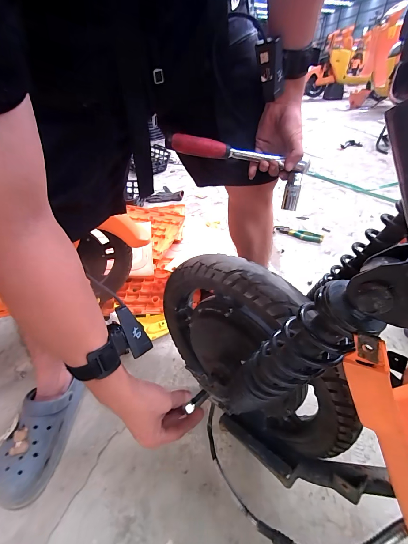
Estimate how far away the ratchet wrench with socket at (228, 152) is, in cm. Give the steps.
Edge pixels: (166, 139), (308, 170)
Real span ≈ 24.0 cm
Span in the image = √((308 − 166)² + (170 − 139)²) = 145 px
Focal length ≈ 260 px
Depth = focal length × real span / span in the image = 260 × 24.0 / 145 = 43.0 cm
